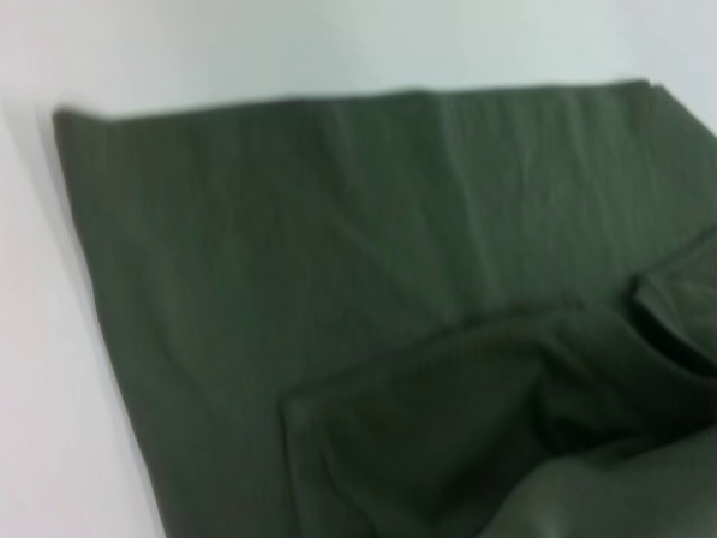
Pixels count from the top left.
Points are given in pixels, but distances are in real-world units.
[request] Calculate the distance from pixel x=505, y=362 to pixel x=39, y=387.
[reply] about 21.5 cm
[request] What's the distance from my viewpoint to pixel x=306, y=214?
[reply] about 33.5 cm
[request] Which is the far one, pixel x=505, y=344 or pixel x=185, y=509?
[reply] pixel x=505, y=344
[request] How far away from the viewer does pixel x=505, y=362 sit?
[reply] about 36.8 cm
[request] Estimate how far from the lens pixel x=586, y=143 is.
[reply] about 46.7 cm
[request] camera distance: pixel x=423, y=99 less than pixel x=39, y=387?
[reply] no
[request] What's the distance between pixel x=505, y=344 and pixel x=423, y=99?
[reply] about 13.8 cm
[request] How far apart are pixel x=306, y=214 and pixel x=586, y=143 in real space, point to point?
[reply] about 22.1 cm
